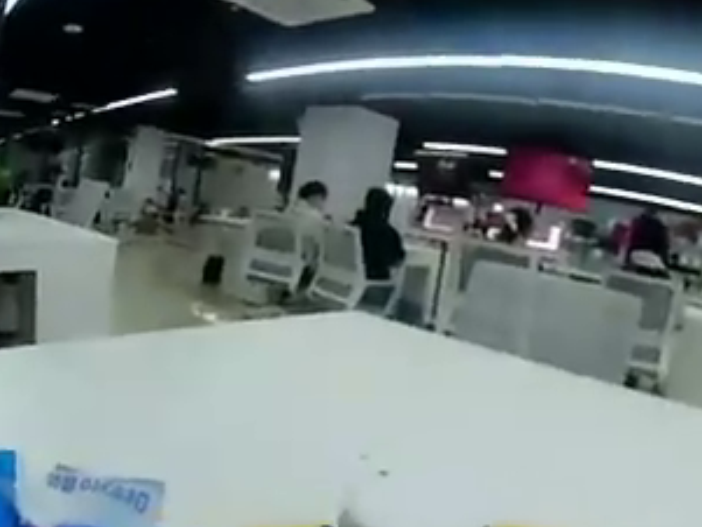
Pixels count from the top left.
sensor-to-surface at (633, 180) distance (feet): 15.6
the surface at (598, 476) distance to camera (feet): 1.5
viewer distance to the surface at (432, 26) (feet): 12.3
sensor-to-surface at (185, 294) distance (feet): 15.0
